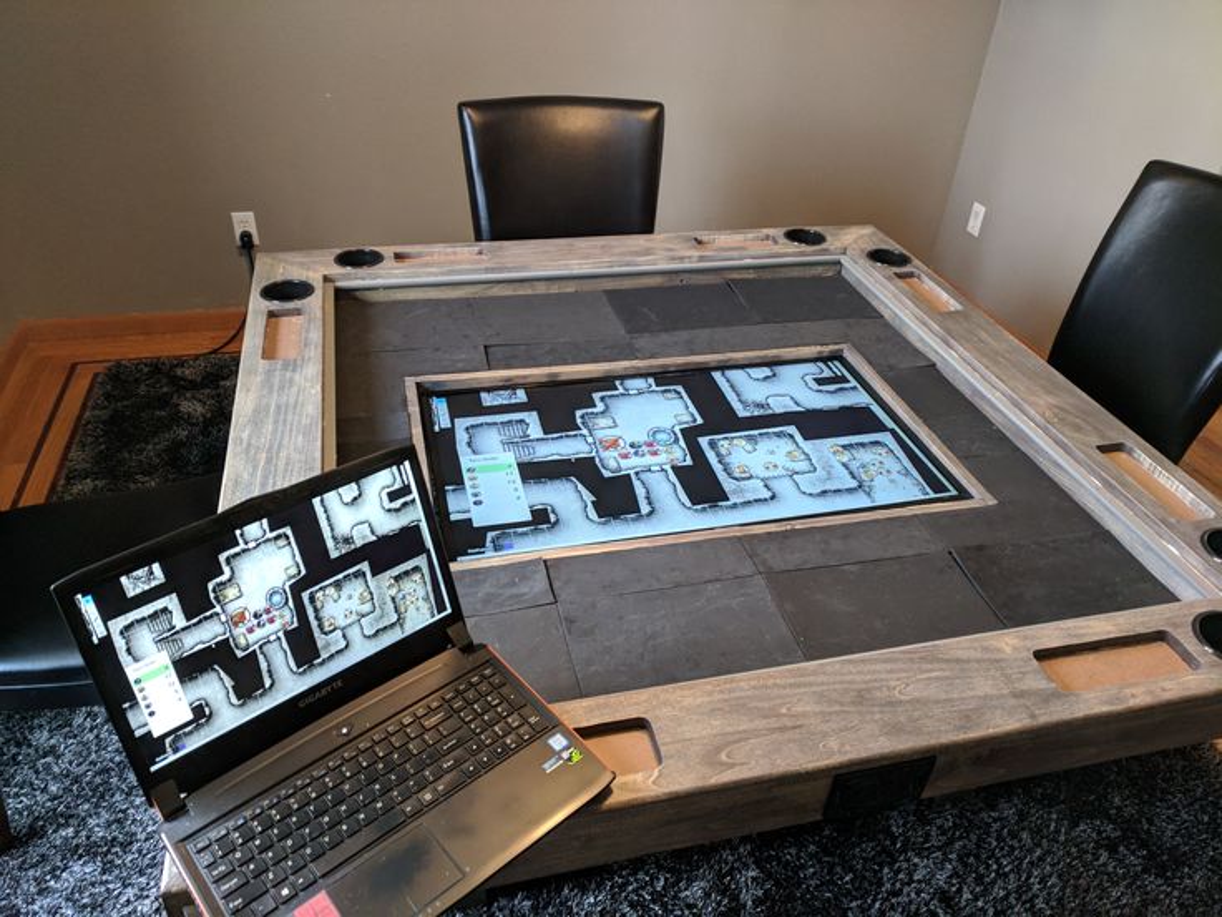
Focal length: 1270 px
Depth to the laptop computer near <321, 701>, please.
1.13 meters.

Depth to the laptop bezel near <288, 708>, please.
1.11 meters.

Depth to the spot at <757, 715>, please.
1.19 meters.

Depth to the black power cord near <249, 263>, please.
2.79 meters.

